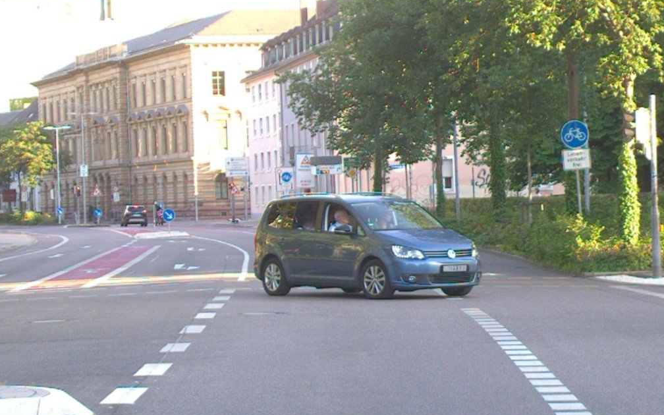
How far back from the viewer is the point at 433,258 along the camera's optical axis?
33873 millimetres

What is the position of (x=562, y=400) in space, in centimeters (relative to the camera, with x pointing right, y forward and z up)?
(176, 1719, -146)

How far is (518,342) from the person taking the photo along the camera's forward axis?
77.3 ft

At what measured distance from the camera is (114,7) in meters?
41.8

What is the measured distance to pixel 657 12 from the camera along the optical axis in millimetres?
42977

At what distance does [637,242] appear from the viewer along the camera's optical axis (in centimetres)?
4390

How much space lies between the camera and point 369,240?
113 ft

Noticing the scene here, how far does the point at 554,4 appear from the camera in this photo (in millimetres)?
40951

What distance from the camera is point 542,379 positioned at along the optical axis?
19.2 m

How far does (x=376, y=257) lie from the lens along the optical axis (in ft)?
113
